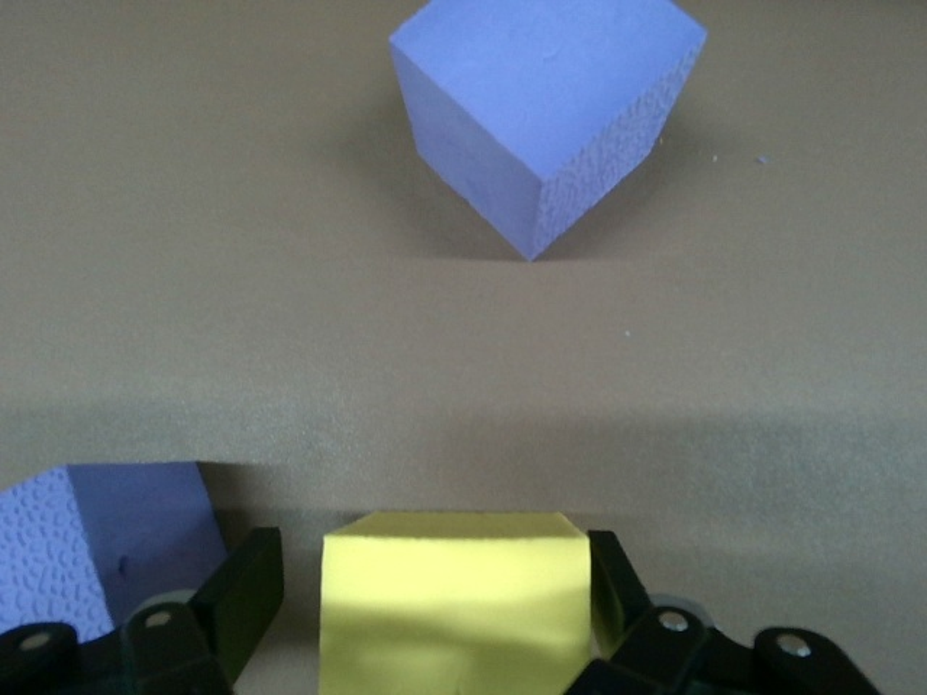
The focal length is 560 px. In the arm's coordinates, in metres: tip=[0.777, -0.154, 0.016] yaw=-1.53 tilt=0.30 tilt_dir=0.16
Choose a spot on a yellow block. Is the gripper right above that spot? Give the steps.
Yellow block: pixel (445, 604)
Where the gripper would land: (432, 565)
Offset right in the image: about 0.007 m
Offset up in the image: about -0.001 m
Image right, in the arm's axes = (cos(yaw), sin(yaw)) = (cos(-1.53), sin(-1.53)) = (0.041, -0.999)
Image up, in the arm's axes = (-sin(yaw), cos(yaw)) = (0.999, 0.041)
Move = offset right * image right + offset up * image up = 0.007 * (0.041, -0.999) + (-0.001) * (0.999, 0.041) = (-0.001, -0.007) m
Target = tip + move = (0.777, -0.154) + (-0.001, -0.007) = (0.776, -0.161) m
Distance to move = sqrt((-0.001)^2 + (-0.007)^2) = 0.007 m
Lined up (within 0.02 m)? 0.007 < 0.02, so yes
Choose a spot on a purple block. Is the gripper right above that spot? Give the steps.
Purple block: pixel (539, 100)
Where the gripper would land: (432, 565)
Offset right in the image: about 0.032 m
Offset up in the image: about 0.120 m
Image right, in the arm's axes = (cos(yaw), sin(yaw)) = (cos(-1.53), sin(-1.53)) = (0.041, -0.999)
Image up, in the arm's axes = (-sin(yaw), cos(yaw)) = (0.999, 0.041)
Move = offset right * image right + offset up * image up = 0.032 * (0.041, -0.999) + 0.120 * (0.999, 0.041) = (0.121, -0.027) m
Target = tip + move = (0.777, -0.154) + (0.121, -0.027) = (0.898, -0.181) m
Distance to move = sqrt(0.121^2 + (-0.027)^2) = 0.124 m
Lined up (within 0.02 m)? 0.124 >= 0.02, so no
